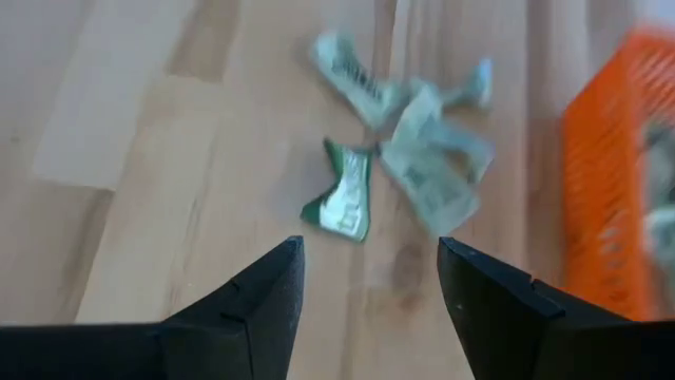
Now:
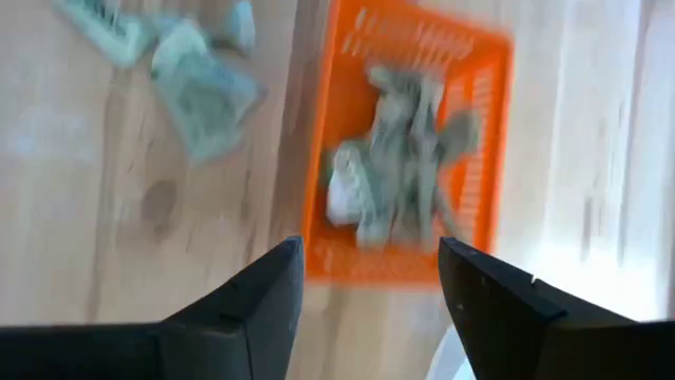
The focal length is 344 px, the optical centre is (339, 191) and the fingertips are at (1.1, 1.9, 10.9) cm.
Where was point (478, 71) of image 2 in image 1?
out of view
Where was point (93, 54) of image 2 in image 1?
[350, 117]
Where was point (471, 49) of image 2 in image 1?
out of view
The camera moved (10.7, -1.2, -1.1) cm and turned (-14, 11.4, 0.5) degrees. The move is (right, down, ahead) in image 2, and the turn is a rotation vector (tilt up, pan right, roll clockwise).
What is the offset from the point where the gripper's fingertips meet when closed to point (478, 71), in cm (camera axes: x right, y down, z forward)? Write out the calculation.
Same point in image 1: out of view, so can't triangulate
Depth by eye ≈ 23.0 cm
Right of the camera = (x − centre x) × depth / focal length = (478 − 339) × 23.0 / 344 = 9.3 cm
Down from the camera = (y − centre y) × depth / focal length = (71 − 191) × 23.0 / 344 = -8.0 cm
From the fingertips = (right, down, depth) − fingertips = (9.3, -8.0, 23.0) − (1.1, 1.9, 10.9) = (8.2, -9.9, 12.1) cm
Between the fingers? no
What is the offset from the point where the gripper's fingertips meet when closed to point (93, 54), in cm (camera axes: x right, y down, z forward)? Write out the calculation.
Same point in image 1: (350, 117)
Lens distortion: small
Corrected for the turn = (350, 117) rotated by (14, -11.4, -0.5) degrees = (277, 20)
Disparity in x = 277 − 93 = 184 px
Pixels from centre = 277 − 339 = -62 px
Depth = (focal length × move right − pixels from centre × move ahead) / disparity = (344 × 10.7 − (-62) × (-1.1)) / 184 = (3680.8 − 68.2) / 184 = 3612.6 / 184 = 19.6 cm
Right of the camera ≈ -14.3 cm
Down from the camera ≈ -7.9 cm
From the fingertips = (right, down, depth) − fingertips = (-14.3, -7.9, 19.6) − (1.1, 1.9, 10.9) = (-15.4, -9.8, 8.7) cm
Between the fingers? no
